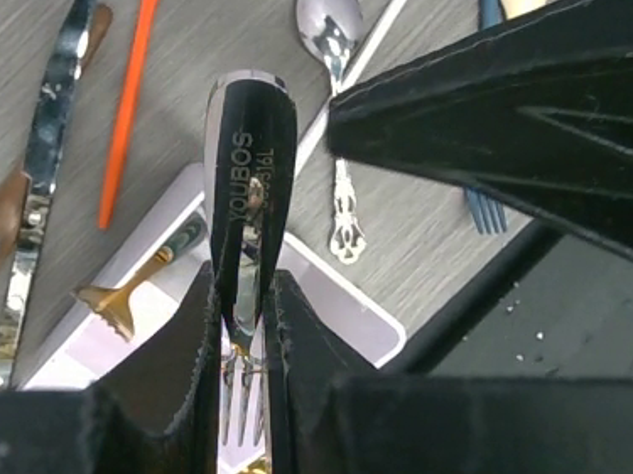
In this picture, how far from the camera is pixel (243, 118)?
Approx. 9.3 centimetres

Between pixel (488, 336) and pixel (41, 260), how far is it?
Approx. 26.4 centimetres

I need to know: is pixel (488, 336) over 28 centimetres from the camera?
Yes

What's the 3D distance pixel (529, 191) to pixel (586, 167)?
Approx. 1.1 centimetres

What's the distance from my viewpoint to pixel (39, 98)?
Approx. 31.9 centimetres

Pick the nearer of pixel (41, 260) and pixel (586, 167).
Pixel (586, 167)

